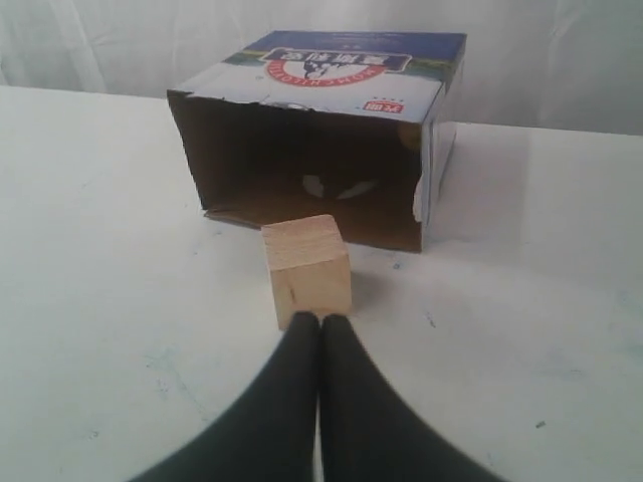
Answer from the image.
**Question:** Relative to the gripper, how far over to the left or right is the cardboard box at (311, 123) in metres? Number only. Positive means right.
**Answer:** -0.003

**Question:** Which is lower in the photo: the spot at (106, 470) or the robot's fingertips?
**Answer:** the spot at (106, 470)

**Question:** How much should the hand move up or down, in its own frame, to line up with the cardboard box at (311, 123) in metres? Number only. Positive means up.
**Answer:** 0.003

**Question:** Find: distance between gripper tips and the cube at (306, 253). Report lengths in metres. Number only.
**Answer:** 0.250

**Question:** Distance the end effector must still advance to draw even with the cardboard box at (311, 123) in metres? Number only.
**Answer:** 0.315

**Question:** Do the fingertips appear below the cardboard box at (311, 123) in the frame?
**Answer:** yes

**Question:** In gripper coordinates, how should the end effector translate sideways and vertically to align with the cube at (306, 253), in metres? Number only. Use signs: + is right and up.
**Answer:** -0.007, -0.081

